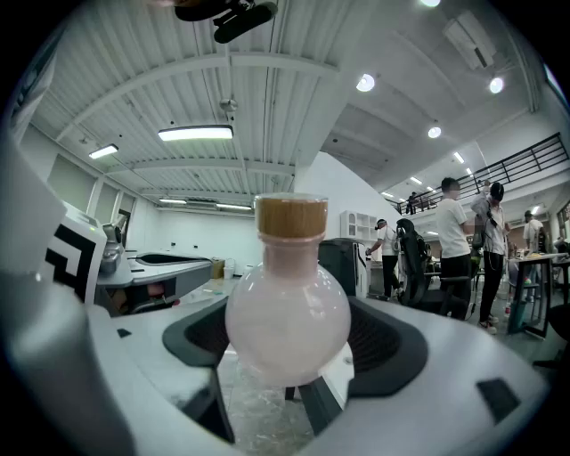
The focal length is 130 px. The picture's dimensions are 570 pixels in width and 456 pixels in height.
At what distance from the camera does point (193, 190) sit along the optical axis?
3.803 m

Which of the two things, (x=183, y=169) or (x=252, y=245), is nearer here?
(x=183, y=169)

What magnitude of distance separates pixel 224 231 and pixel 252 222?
1.166 m

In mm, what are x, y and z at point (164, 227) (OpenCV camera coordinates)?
(-5309, -109, 4601)

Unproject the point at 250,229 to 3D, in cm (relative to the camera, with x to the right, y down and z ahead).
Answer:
(-148.1, -2.8, 526.3)

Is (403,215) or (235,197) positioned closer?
(235,197)

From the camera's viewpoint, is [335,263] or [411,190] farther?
[411,190]

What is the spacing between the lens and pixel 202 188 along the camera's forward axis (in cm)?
369.6

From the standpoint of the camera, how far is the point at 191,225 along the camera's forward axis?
4.851m

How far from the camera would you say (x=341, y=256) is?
158.5 centimetres

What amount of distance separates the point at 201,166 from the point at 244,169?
934 mm

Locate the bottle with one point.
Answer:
(288,312)

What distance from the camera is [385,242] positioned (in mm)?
2501

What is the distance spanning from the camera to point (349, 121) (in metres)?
4.176

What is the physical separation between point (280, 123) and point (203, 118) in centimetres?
114.9

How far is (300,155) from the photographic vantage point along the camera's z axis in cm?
218.7

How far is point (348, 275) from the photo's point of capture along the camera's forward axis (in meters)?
1.558

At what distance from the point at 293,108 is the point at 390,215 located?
4.083 m
